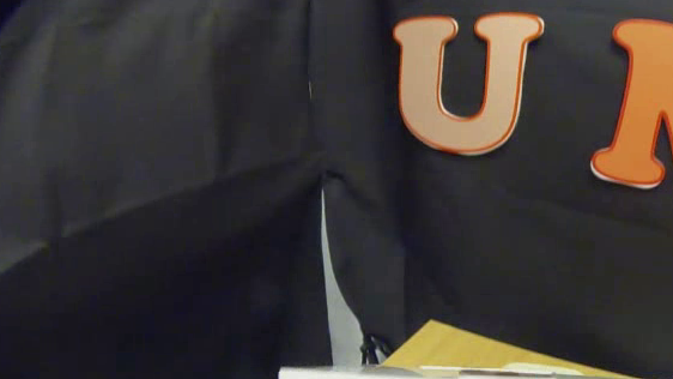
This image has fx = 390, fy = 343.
> Please tell me the depth of the point at <186, 216> as seen from the camera. I need it in cm. A rough figure will do. Use a full sentence.
The distance from the camera to the point at <186, 216> comes out to 73 centimeters.
> Compute the depth of the point at <435, 254> in camera coordinates. I need it in cm. A rough figure will do. Use a full sentence.
Looking through the camera, the point at <435, 254> is about 88 centimeters away.
> Pick the farther one: the point at <533, 194> or the point at <356, 97>. Use a full sentence.
Between the point at <533, 194> and the point at <356, 97>, the greater distance from the camera belongs to the point at <356, 97>.
> quick check: the point at <625, 295> or the point at <671, 168> closer to cam? Use a full sentence.
Of the point at <625, 295> and the point at <671, 168>, nearest the camera position is the point at <671, 168>.
